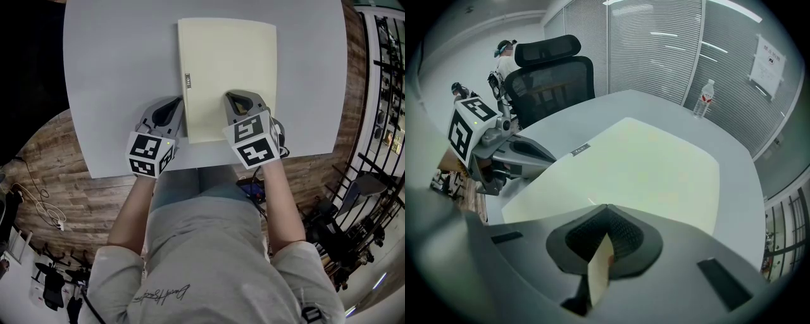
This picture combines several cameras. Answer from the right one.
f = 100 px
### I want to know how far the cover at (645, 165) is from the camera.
Approximately 6.0 in.

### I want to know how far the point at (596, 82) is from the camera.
Approximately 47.7 in.

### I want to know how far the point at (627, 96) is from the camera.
Approximately 19.8 in.

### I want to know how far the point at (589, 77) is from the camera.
Approximately 17.9 in.

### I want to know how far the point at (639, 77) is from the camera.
Approximately 32.9 in.

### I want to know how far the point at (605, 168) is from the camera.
Approximately 5.9 in.

